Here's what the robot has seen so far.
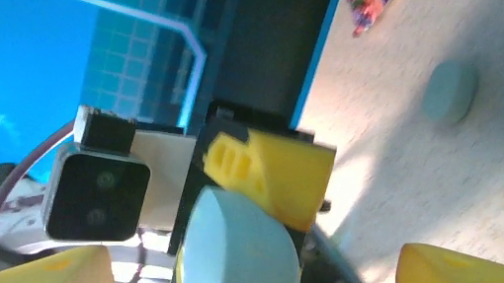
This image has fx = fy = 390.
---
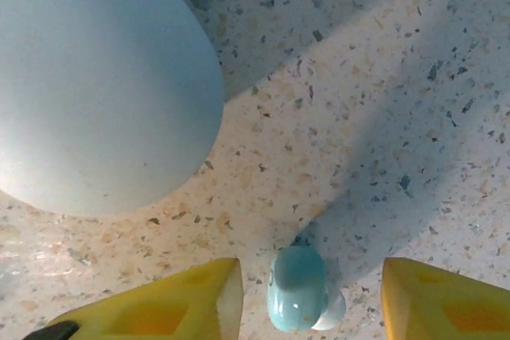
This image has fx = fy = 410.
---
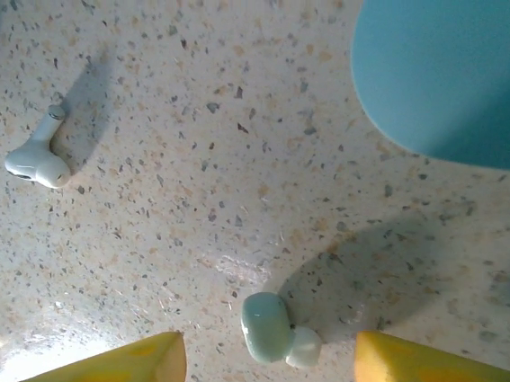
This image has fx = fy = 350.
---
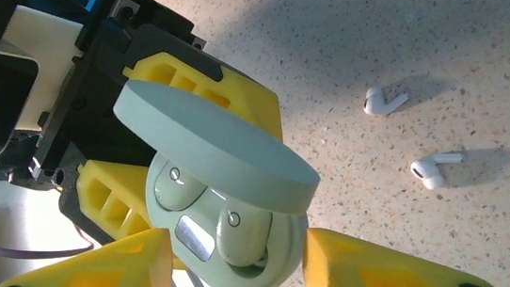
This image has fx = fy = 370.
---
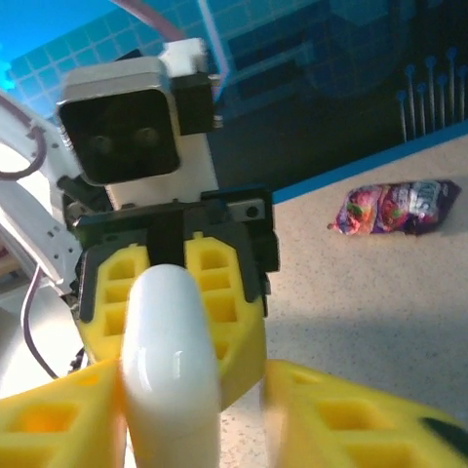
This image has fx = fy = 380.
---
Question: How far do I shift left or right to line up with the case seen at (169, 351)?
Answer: 0.6 centimeters left or so.

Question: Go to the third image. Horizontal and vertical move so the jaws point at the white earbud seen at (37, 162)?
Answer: The move is 8.8 centimeters left and 3.3 centimeters up.

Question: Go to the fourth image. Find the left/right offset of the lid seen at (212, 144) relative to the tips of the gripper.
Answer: 0.5 centimeters left, more or less.

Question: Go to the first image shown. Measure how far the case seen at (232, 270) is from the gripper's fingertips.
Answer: Estimated at 0.9 centimeters.

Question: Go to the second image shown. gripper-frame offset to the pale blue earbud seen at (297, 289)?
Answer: Head 0.4 centimeters left, 0.5 centimeters down and 0.1 centimeters forward.

